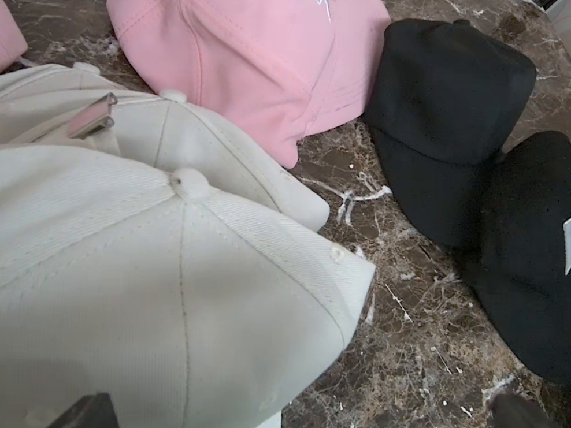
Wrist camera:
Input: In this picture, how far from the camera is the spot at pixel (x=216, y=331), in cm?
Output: Roughly 12.9 cm.
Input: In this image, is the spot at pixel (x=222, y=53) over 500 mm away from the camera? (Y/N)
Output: N
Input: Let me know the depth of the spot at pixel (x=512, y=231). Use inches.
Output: 12.2 in or so.
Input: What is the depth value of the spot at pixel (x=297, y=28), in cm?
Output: It's roughly 26.7 cm from the lens.
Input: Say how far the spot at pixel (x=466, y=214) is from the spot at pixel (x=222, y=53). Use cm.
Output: It comes to 25.7 cm.
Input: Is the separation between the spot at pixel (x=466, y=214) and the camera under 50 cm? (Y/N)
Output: Y
